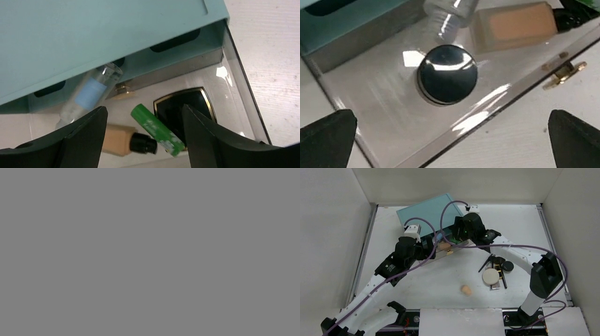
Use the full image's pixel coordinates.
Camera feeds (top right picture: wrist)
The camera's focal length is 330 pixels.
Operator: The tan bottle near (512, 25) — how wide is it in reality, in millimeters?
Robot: I'd estimate 35 millimeters.
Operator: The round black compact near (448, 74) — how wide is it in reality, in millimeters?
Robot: I'd estimate 47 millimeters.
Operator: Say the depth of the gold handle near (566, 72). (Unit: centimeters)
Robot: About 26.8 centimeters.
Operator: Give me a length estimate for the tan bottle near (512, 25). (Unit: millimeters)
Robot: 74 millimeters.
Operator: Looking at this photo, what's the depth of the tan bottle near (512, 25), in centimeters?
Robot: I'd estimate 27.5 centimeters.
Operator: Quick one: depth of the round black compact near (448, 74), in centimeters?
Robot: Somewhere near 25.1 centimeters.
